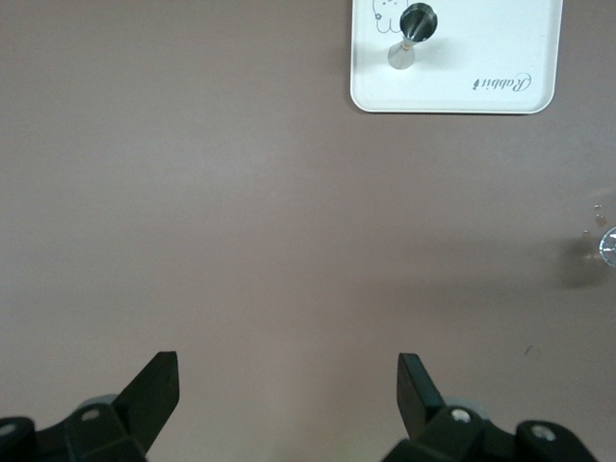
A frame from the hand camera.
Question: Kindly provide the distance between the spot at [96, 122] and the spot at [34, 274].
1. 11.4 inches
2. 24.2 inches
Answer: 1

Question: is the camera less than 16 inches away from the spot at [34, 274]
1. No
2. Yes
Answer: 1

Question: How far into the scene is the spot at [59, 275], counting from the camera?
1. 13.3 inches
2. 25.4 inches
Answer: 2

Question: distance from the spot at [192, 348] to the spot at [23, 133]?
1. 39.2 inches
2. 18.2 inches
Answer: 2

